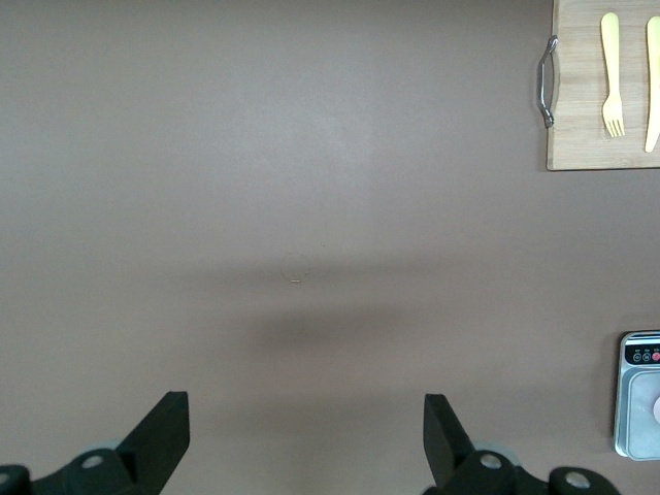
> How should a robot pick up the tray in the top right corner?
It should grasp the tray by its handle and keep it level so that nothing on top slides off.
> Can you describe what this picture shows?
A robot gripper's two dark jaws reach over a mostly bare grey surface, with a wooden board holding a pale fork and knife at the top right and a silver device with a small button panel at the lower right.
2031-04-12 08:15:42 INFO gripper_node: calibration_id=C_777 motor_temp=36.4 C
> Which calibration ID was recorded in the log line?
The recorded calibration ID was C_777.
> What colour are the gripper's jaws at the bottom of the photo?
The gripper's jaws are black.
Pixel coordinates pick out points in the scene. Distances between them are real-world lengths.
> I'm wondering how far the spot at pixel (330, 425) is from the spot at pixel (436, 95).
Roughly 0.512 meters in a straight line.
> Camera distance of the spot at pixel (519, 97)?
Approximately 0.550 meters.
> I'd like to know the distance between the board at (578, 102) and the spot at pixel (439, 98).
My estimate is 0.194 meters.
